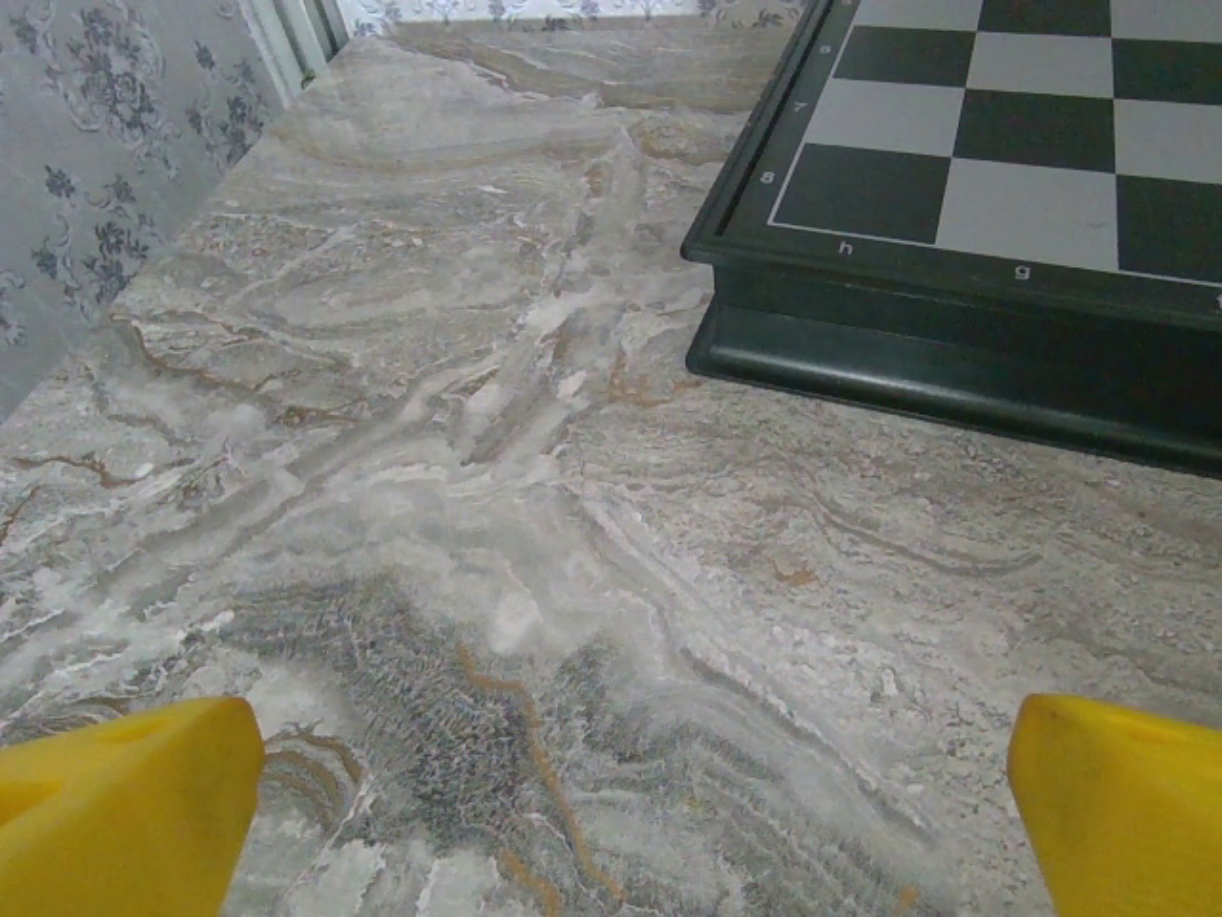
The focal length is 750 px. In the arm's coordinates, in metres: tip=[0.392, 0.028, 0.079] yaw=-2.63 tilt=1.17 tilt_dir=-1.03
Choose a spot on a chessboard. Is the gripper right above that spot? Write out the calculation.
Chessboard: pixel (993, 191)
Going straight down, the gripper lands at: (655, 863)
Error right in the picture ≈ 0.093 m
Error up in the picture ≈ 0.143 m
Picture right, in the arm's axes = (cos(yaw), sin(yaw)) = (cos(-2.63), sin(-2.63)) = (-0.872, -0.490)
Picture up, in the arm's axes = (-sin(yaw), cos(yaw)) = (0.490, -0.872)
Move = error right × picture right + error up × picture up = 0.093 × (-0.872, -0.490) + 0.143 × (0.490, -0.872) = (-0.011, -0.170) m
Goal = tip + move = (0.392, 0.028) + (-0.011, -0.170) = (0.381, -0.142) m
Distance to move = √((-0.011)² + (-0.170)²) = 0.170 m
Lined up (within 0.02 m)? 0.170 ≥ 0.02, so no
